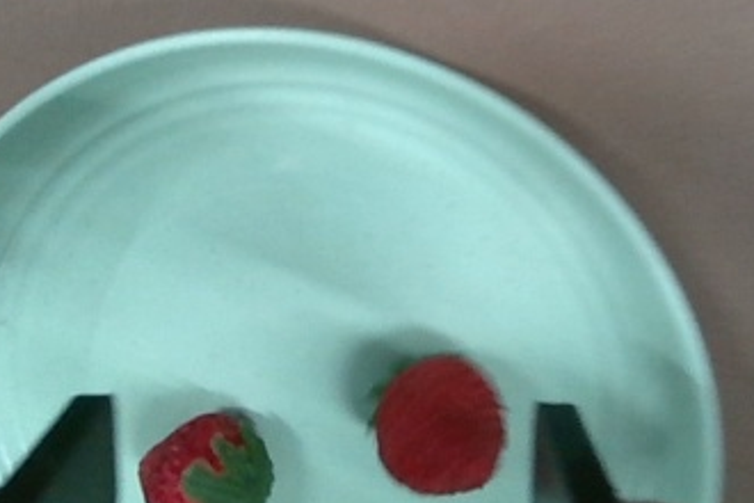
Vertical direction of the strawberry at x=206, y=476 from the pale mint-green plate at x=222, y=218 in the frame: down
Side of the pale mint-green plate at x=222, y=218 the gripper is on (as seen in the image): right
For the strawberry at x=206, y=476 to be centred across the width of the image, it must move to the right.
